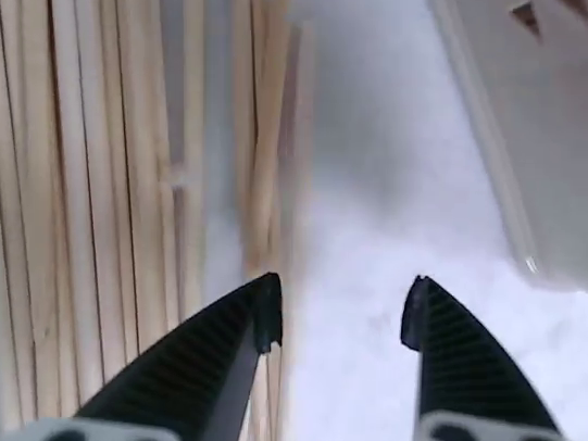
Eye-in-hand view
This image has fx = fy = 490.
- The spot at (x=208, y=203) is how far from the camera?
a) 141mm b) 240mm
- a
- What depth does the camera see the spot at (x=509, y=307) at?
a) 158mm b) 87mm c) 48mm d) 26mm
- a
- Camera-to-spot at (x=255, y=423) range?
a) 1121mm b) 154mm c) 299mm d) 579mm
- b
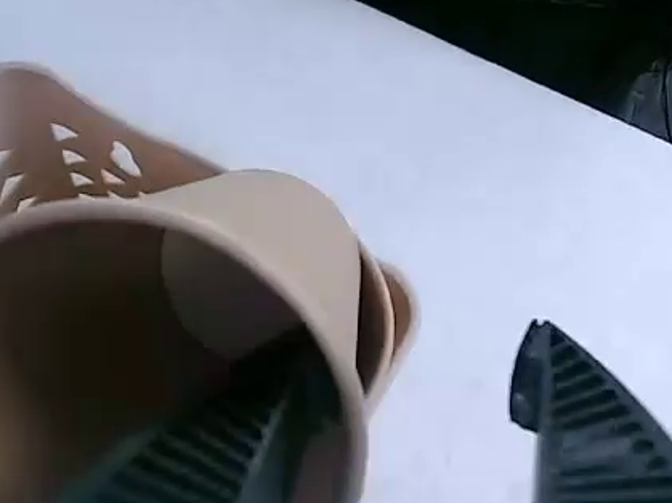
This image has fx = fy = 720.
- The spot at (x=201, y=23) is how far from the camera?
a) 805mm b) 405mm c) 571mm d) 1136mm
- b
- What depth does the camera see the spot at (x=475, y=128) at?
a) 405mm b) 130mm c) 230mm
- a
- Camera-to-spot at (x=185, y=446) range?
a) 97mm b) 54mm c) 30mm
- a
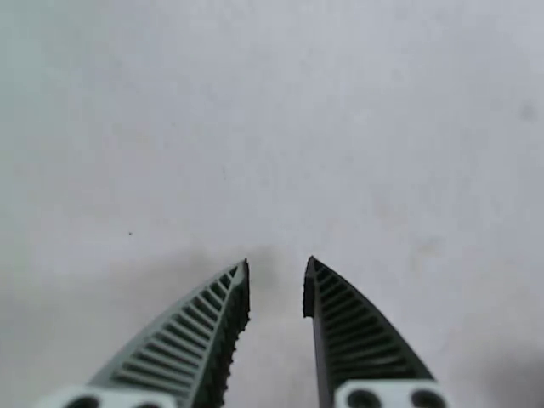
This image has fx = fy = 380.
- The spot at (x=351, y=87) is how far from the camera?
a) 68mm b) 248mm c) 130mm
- c
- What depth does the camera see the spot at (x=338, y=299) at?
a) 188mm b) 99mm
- b
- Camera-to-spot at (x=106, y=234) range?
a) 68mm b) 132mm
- b
